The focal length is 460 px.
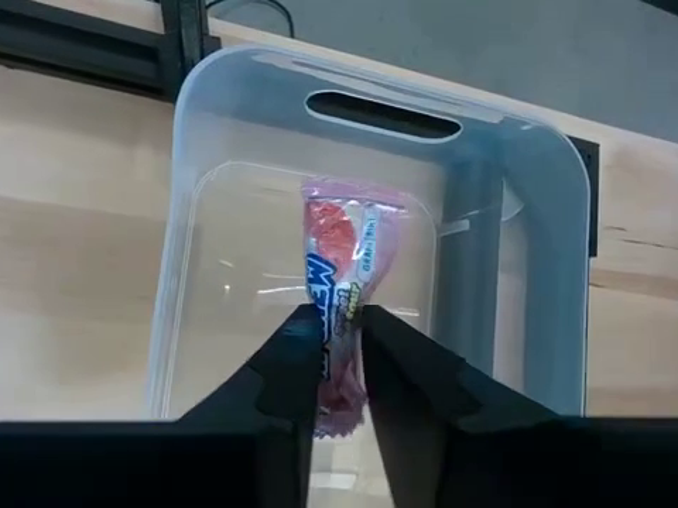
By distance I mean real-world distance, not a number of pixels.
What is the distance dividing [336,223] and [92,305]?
12.0 centimetres

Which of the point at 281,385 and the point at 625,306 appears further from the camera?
the point at 625,306

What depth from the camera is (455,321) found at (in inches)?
8.53

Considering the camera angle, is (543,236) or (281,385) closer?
(281,385)

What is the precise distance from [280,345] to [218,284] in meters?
0.119

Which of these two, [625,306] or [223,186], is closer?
[223,186]

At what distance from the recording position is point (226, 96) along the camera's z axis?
138 millimetres

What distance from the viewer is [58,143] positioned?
0.176m

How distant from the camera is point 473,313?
0.217 meters

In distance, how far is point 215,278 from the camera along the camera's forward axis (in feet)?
0.632

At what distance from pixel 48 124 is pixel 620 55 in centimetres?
179.7

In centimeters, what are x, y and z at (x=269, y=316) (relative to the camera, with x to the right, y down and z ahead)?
(-3.1, 2.7, 20.0)

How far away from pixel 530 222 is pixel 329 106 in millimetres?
128

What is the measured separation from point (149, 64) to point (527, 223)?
18.6 centimetres

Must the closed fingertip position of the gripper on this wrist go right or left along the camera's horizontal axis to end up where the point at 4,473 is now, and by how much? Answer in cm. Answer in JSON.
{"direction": "left", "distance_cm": 2.7}

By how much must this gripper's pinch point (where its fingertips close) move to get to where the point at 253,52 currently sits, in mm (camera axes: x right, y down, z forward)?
(-26, -73, 14)

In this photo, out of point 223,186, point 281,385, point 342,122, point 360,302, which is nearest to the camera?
point 281,385

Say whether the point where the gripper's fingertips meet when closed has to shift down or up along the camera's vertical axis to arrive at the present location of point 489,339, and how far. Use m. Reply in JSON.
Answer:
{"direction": "down", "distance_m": 0.021}

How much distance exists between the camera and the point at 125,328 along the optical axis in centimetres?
17.8

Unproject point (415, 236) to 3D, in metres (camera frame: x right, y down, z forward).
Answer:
(0.037, -0.009, 0.227)

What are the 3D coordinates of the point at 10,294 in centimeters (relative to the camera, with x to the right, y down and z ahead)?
(-12.5, 1.5, 16.5)

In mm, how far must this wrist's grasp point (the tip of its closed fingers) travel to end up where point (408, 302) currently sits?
116

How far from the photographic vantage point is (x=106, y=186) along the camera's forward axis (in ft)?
0.592

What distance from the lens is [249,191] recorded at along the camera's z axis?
20.2cm

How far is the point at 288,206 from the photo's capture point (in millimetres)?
207

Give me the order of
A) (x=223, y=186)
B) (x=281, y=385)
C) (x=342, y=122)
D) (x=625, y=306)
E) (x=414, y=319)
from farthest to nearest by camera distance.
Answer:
(x=625, y=306) > (x=414, y=319) > (x=223, y=186) > (x=342, y=122) > (x=281, y=385)

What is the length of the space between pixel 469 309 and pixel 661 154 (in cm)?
18.8
